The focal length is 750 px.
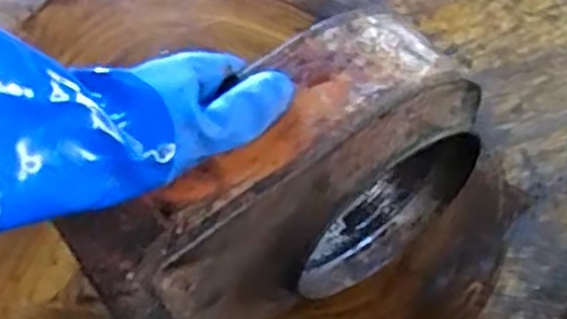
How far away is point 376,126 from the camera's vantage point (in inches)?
18.72

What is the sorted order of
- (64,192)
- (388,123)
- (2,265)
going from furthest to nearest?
(2,265), (388,123), (64,192)

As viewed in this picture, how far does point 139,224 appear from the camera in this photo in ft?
1.46

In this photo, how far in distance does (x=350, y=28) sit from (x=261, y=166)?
12.3 centimetres

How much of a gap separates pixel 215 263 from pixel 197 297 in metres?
0.03

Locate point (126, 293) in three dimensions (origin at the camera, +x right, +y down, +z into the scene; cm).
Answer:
(-8.7, 7.5, 42.4)

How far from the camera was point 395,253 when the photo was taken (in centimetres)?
63.8

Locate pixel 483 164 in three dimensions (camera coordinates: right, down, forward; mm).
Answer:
(198, 5, 736)

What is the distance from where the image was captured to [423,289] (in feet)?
2.16

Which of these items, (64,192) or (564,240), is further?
(564,240)

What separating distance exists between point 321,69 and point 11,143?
201 millimetres

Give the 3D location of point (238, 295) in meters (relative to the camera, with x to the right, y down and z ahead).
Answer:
(-0.032, 0.097, 0.535)

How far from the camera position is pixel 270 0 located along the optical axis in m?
0.86

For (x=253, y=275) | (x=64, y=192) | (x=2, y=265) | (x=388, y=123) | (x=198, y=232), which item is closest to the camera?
(x=64, y=192)

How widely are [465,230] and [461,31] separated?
10.46 inches

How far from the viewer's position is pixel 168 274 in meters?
0.44

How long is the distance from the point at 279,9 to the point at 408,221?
12.79 inches

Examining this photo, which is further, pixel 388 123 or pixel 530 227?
pixel 530 227

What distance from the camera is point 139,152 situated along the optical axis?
0.42 meters

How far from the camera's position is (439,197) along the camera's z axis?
0.63 meters

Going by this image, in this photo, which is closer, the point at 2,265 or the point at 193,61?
the point at 193,61

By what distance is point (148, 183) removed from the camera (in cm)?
43.0

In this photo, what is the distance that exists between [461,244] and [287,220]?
24.8 cm
